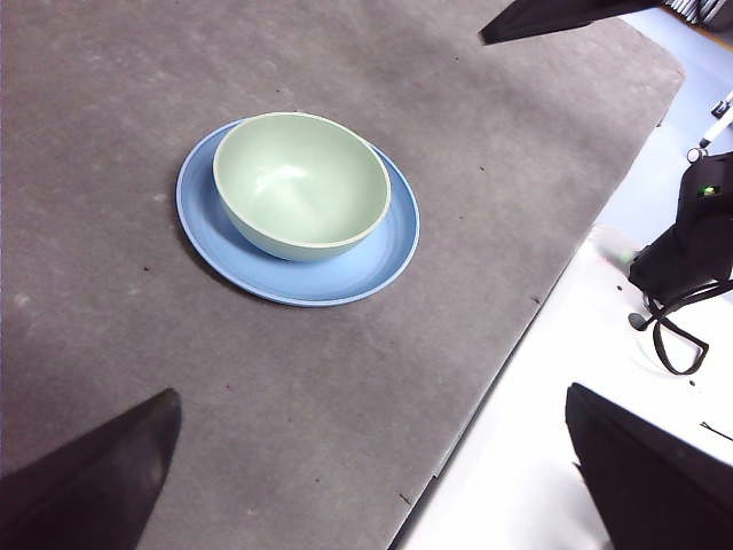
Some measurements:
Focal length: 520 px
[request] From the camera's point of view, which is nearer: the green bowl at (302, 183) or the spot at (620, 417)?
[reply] the spot at (620, 417)
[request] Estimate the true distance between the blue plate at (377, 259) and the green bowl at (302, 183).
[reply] approx. 9.8 centimeters
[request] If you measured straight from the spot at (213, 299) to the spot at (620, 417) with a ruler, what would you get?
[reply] approx. 33.4 centimeters
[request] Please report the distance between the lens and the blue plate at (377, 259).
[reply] approx. 44.4 centimeters
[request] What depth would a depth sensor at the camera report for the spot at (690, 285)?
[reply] approx. 47.2 centimeters
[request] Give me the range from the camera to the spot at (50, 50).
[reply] approx. 47.9 centimeters
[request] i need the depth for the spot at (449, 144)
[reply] approx. 56.6 centimeters
